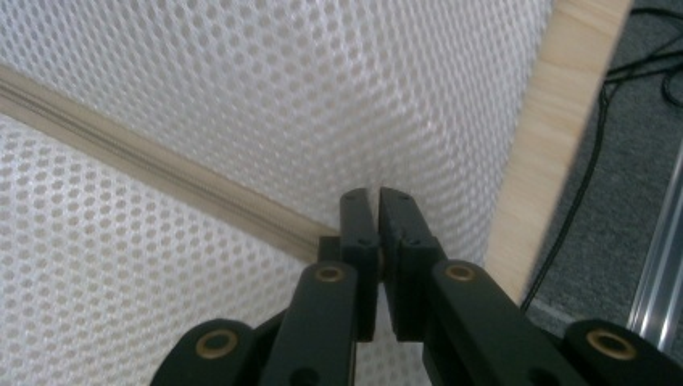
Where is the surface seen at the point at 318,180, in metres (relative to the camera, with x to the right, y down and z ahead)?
(-0.009, -0.005, 0.137)

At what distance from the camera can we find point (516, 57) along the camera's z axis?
0.146m

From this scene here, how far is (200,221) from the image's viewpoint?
140 millimetres

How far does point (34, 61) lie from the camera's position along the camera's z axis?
14.5 centimetres

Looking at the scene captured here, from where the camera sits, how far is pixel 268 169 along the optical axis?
0.138 metres

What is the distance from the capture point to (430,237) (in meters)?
0.077

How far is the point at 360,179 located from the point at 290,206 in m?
0.033

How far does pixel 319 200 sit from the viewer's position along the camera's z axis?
137mm

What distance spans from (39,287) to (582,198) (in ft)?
3.613

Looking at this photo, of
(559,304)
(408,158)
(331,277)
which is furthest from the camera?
(559,304)

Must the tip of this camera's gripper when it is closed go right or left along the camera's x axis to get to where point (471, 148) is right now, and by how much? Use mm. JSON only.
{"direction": "right", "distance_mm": 43}

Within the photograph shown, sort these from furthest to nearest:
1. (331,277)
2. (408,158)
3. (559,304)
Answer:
(559,304), (408,158), (331,277)

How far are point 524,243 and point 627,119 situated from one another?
1.127m

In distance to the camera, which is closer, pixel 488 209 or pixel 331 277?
pixel 331 277

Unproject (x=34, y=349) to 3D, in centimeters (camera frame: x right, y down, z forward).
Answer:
(-11.6, 6.0, 13.2)

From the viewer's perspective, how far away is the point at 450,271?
0.229 feet

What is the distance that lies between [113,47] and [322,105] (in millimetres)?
87

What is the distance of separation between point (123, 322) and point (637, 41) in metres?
1.373

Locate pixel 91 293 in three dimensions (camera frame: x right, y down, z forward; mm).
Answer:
(-97, 39, 135)

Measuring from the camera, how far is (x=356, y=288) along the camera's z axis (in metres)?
0.066

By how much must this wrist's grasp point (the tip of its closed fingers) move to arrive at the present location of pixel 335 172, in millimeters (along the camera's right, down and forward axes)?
(-11, -14, 20)

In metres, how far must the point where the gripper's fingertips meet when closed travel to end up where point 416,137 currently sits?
0.039

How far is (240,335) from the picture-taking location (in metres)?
0.056

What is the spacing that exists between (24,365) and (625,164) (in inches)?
48.00

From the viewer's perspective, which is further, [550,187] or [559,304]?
[559,304]

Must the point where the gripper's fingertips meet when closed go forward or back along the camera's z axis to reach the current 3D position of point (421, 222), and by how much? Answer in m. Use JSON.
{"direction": "back", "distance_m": 0.029}

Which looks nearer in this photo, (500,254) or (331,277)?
(331,277)
